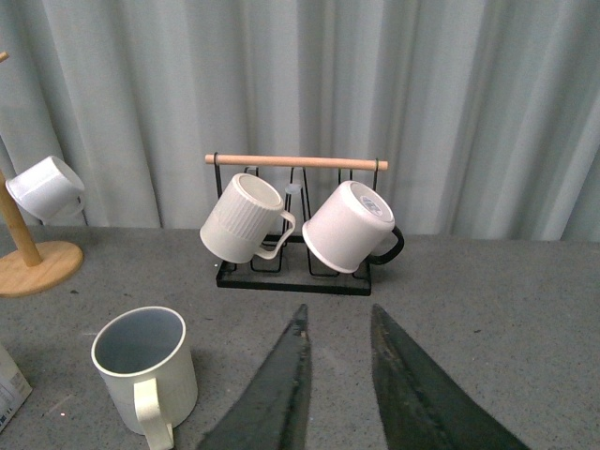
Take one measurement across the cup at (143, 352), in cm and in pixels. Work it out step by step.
Actual size ≈ 11.9 cm
Opposite edges: (124, 313), (179, 423)
Size in pixels = √((179 − 124)² + (423 − 313)²) = 123 px
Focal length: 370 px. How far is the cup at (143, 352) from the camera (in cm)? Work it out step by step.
Distance from the camera = focal length × actual size / size in pixels = 370 × 11.9 / 123 = 35.8 cm
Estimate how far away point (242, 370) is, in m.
0.423
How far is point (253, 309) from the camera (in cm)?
51.0
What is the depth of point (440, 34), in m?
0.538
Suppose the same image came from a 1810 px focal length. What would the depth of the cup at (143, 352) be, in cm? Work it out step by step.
Distance from the camera = focal length × actual size / size in pixels = 1810 × 11.9 / 123 = 175.1 cm
